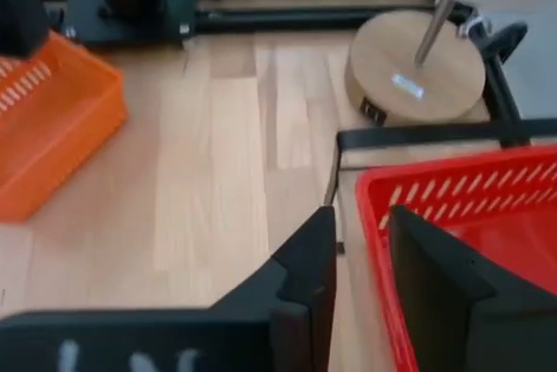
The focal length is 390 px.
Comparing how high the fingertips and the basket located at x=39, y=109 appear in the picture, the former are lower.
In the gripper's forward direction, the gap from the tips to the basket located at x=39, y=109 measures 0.252 m.
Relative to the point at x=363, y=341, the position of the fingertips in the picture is higher.
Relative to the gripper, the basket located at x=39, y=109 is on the left.
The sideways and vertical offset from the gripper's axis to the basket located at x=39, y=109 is 0.278 m to the left and 0.023 m down.
